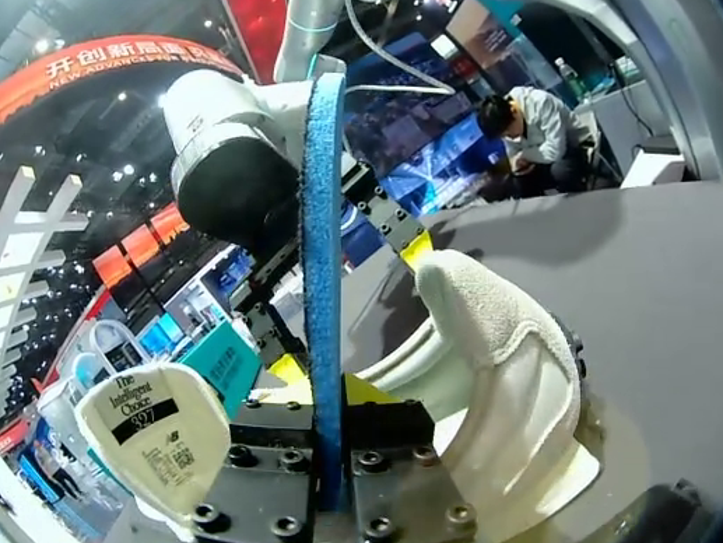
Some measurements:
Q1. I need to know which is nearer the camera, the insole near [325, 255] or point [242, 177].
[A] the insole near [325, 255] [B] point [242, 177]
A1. [A]

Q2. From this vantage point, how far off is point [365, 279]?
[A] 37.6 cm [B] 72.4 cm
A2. [B]

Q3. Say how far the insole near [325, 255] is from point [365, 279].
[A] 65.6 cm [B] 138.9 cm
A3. [A]

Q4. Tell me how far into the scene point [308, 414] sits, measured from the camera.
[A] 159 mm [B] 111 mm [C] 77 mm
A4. [C]

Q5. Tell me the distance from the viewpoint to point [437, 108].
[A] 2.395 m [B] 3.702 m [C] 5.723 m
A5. [A]

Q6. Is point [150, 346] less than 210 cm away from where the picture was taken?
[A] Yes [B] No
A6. [B]

